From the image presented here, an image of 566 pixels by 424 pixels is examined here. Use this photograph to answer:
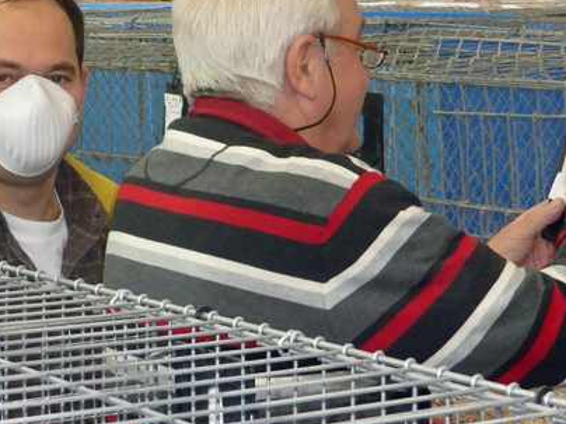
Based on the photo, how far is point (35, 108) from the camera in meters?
2.45

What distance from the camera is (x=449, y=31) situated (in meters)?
5.12

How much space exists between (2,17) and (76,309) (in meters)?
1.28

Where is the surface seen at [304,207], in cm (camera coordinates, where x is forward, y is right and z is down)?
(168, 3, -1)

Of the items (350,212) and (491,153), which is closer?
(350,212)

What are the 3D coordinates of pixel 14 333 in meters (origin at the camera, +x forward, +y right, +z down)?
(1.28, -0.25, 0.12)

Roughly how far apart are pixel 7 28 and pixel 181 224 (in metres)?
0.93

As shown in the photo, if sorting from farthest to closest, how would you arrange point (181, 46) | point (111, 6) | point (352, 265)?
1. point (111, 6)
2. point (181, 46)
3. point (352, 265)

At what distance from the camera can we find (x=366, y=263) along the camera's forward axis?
5.37ft

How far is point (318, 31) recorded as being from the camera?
1.95m

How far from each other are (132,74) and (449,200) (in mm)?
1869

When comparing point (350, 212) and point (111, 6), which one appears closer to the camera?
point (350, 212)

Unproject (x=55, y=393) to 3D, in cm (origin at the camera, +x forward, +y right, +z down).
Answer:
(114, -19, 15)

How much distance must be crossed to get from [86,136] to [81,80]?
11.1ft

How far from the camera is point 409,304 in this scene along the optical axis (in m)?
1.63

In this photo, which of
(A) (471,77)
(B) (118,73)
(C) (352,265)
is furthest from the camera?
(B) (118,73)

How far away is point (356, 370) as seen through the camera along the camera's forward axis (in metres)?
1.18

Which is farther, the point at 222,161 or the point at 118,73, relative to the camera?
the point at 118,73

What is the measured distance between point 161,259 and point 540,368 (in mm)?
503

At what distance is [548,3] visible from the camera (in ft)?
26.2

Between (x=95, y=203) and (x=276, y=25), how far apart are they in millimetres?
850

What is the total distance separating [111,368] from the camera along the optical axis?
1.16 meters

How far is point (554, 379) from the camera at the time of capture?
1685 millimetres
